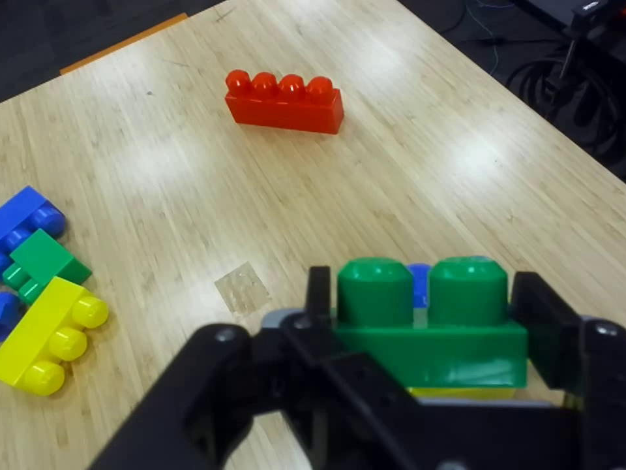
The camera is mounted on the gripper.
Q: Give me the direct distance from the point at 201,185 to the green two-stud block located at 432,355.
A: My estimate is 43.0 cm.
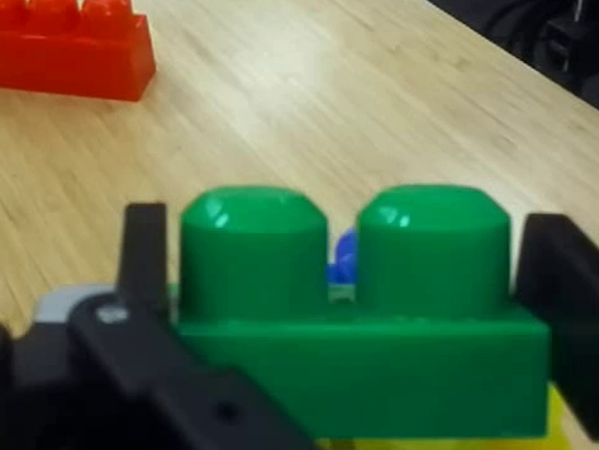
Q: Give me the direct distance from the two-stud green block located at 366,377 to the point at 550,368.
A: My estimate is 3.0 cm.
